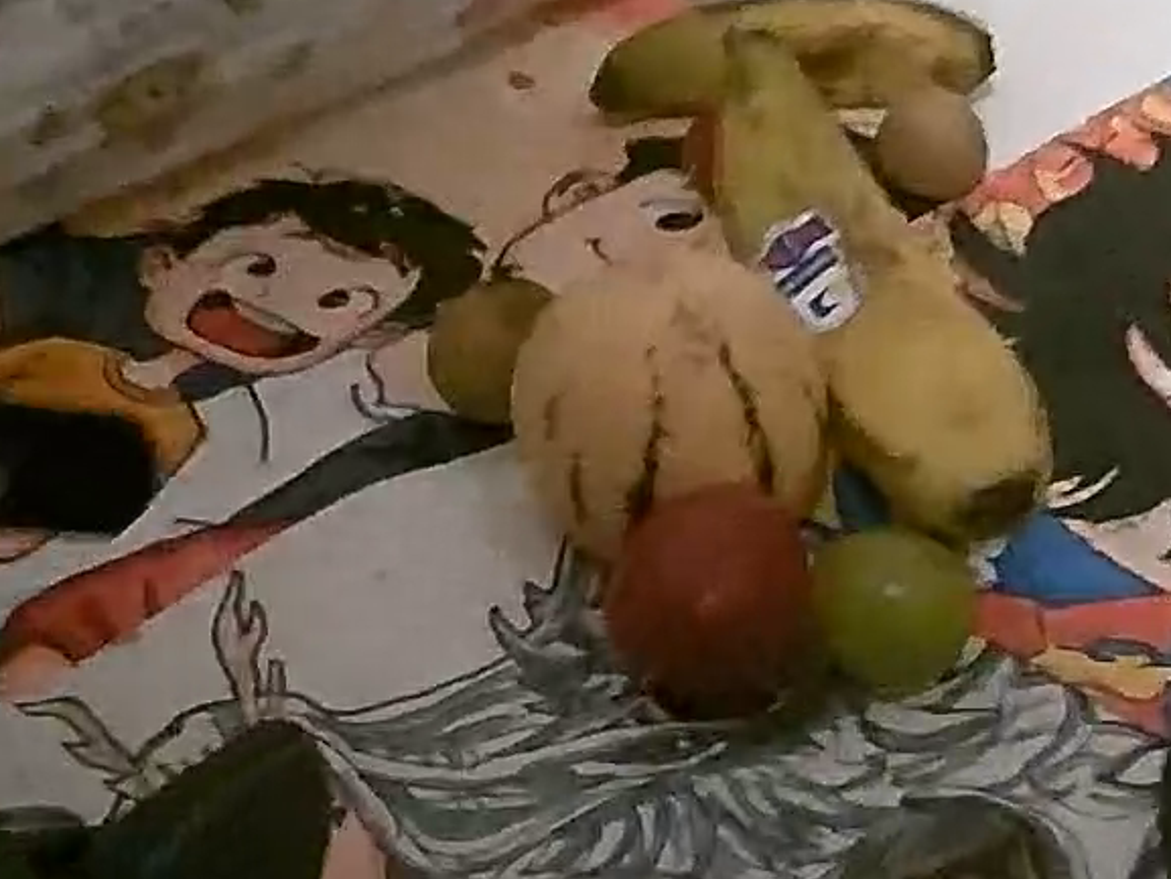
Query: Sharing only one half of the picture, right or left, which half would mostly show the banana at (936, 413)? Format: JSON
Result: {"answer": "right"}
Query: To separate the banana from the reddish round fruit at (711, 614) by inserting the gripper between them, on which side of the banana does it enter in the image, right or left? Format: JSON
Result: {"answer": "left"}
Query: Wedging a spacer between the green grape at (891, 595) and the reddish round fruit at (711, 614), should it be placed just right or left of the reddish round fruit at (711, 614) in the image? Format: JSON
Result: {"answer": "right"}
